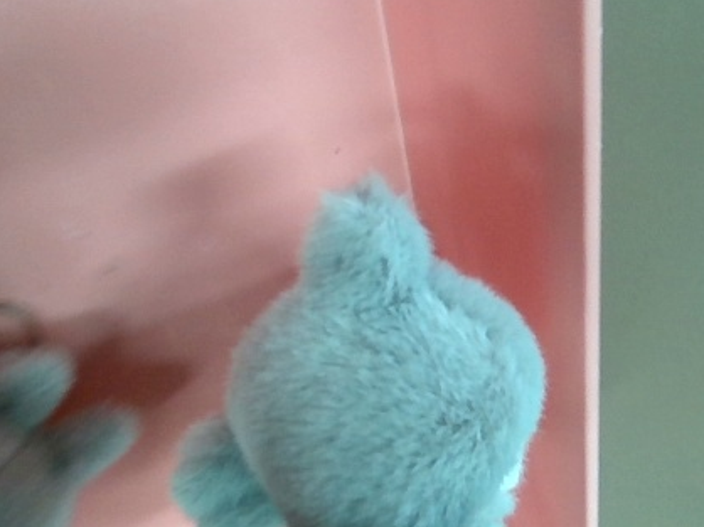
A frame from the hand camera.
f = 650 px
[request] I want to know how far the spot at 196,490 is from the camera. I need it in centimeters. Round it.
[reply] 14
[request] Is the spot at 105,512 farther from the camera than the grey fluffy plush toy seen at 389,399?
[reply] Yes
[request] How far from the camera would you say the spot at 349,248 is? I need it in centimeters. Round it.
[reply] 13
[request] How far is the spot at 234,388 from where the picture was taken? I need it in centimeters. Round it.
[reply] 13
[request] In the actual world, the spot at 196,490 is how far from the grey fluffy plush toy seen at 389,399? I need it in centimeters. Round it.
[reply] 5
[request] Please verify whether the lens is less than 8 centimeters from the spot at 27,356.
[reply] No
